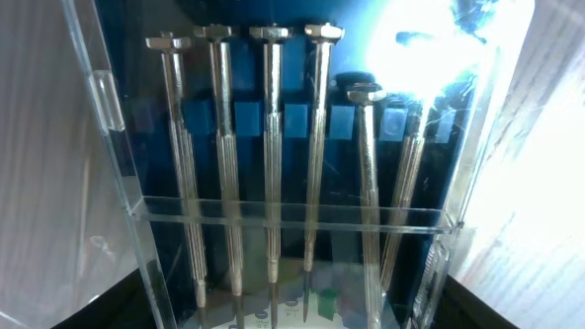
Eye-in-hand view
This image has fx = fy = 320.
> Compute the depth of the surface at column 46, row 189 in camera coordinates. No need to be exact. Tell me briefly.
Maybe 14 centimeters.
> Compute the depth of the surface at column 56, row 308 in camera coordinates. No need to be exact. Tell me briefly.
Maybe 16 centimeters.
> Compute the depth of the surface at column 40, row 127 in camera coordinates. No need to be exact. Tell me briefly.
Maybe 14 centimeters.
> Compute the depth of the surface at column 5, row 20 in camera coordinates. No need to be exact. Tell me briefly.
Maybe 12 centimeters.
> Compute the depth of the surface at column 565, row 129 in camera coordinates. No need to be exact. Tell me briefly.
Maybe 11 centimeters.
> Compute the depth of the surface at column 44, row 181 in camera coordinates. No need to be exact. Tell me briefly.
Maybe 14 centimeters.
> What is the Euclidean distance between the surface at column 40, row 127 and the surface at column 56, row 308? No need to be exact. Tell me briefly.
About 10 centimeters.
